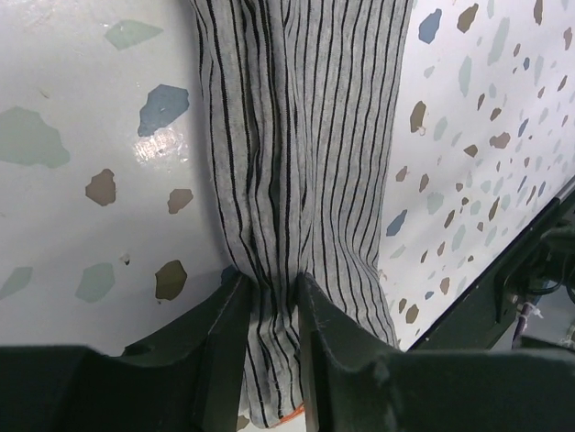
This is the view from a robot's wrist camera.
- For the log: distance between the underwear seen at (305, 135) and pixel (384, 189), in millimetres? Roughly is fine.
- 65 mm.
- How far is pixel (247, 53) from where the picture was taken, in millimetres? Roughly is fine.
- 113 mm.
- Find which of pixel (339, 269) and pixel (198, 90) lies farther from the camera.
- Pixel (339, 269).
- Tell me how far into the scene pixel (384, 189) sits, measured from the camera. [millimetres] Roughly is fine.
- 178 mm.
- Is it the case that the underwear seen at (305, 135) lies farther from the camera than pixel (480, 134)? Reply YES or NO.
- NO.
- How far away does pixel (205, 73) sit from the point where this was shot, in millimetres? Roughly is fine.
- 112 mm.
